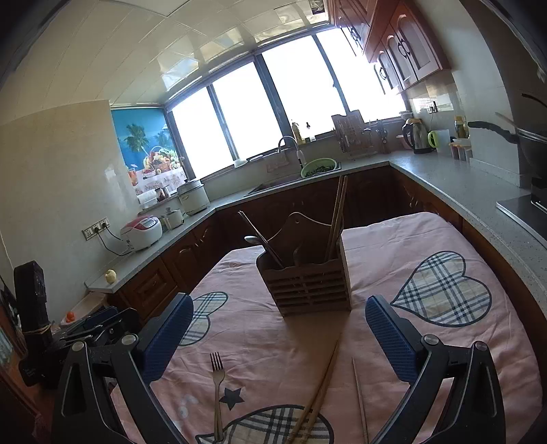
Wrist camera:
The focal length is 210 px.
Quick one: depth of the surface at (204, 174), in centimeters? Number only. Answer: 244.0
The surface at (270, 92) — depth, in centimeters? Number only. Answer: 181.5
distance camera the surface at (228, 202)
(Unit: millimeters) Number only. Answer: 1738
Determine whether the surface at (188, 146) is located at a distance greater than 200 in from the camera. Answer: No.
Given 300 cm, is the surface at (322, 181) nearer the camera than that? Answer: Yes.
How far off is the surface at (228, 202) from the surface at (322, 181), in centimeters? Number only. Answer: 80.6
